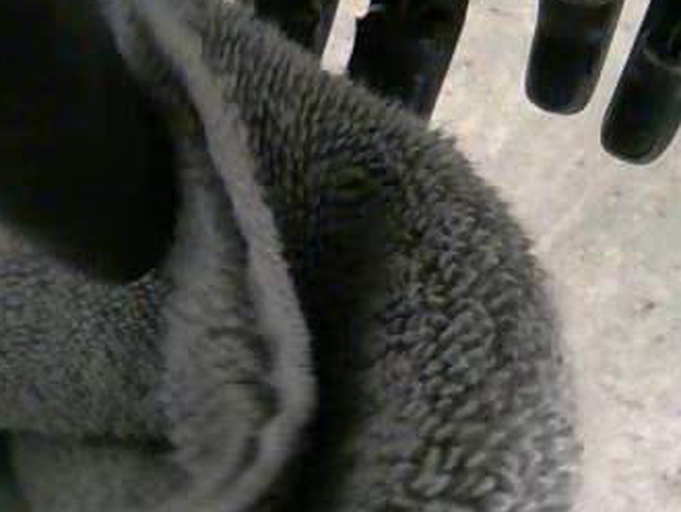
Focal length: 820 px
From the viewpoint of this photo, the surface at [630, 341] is 64.4 centimetres away.
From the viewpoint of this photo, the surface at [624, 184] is 66.9 centimetres away.
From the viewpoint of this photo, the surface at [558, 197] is 69.0 centimetres away.
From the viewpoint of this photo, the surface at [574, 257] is 67.6 centimetres away.
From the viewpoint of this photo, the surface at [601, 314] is 65.7 centimetres away.
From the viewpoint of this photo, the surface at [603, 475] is 63.3 centimetres away.
